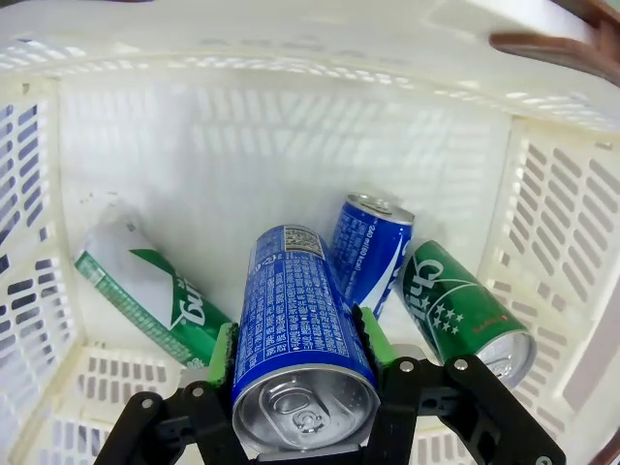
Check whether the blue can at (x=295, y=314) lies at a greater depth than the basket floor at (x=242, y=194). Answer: No
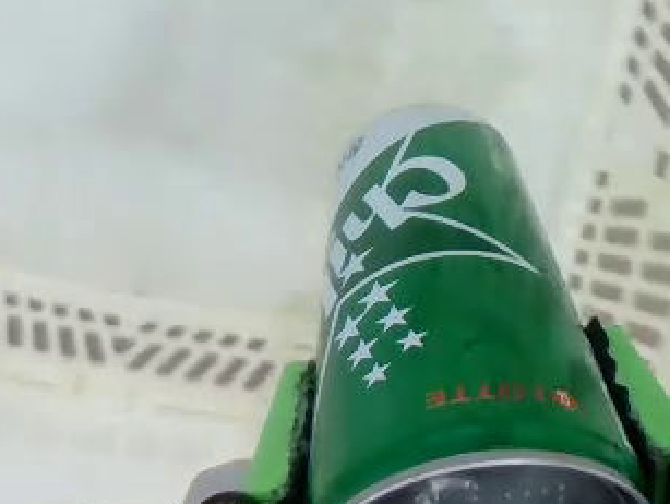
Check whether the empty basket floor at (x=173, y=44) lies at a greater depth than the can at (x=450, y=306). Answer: Yes
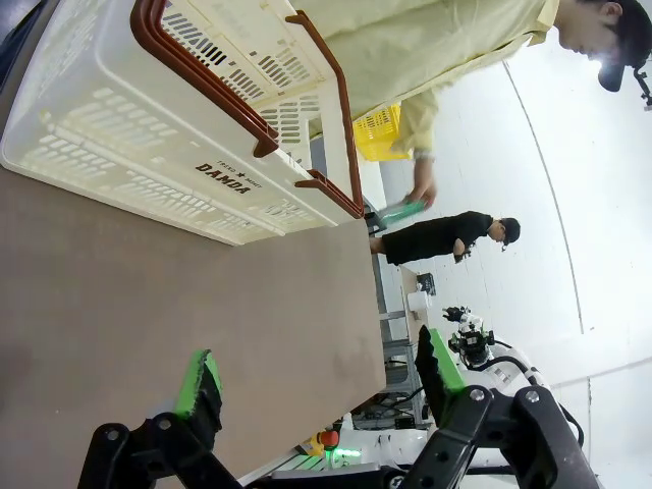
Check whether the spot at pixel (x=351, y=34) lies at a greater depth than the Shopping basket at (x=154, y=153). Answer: Yes
